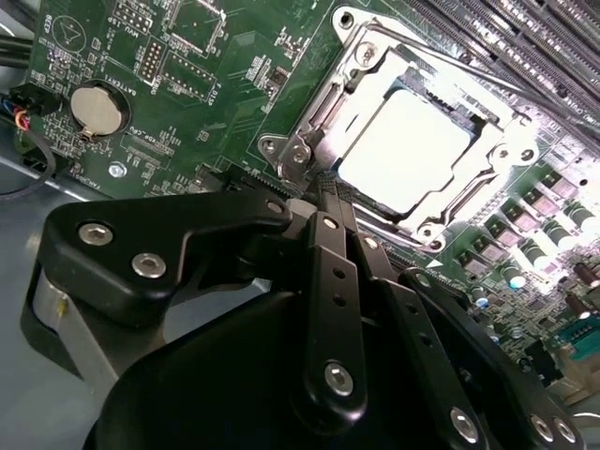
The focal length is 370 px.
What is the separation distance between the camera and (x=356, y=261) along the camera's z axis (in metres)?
0.11

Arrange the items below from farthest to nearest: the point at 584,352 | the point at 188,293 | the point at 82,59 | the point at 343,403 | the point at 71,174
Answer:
the point at 584,352
the point at 71,174
the point at 82,59
the point at 188,293
the point at 343,403

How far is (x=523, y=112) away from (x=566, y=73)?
18 mm

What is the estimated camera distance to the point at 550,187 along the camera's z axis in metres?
0.16

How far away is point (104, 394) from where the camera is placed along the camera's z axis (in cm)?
6.4

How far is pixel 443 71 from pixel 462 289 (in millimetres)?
114

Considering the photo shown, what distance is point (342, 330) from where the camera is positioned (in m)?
0.07

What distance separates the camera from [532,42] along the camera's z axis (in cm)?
13.1

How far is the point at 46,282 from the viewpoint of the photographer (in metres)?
0.07

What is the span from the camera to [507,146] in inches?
5.83

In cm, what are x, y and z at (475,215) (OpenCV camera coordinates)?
(8.2, -0.4, 17.2)

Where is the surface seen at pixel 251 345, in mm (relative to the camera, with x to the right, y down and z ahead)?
(-9, 23, 71)

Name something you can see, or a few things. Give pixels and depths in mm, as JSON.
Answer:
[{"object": "green board", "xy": [187, 103], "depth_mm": 150}]

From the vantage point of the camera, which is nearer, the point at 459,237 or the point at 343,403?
the point at 343,403

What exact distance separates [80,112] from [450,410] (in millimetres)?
161

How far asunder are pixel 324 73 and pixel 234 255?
0.265ft

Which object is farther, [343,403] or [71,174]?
[71,174]

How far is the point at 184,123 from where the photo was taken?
155 mm
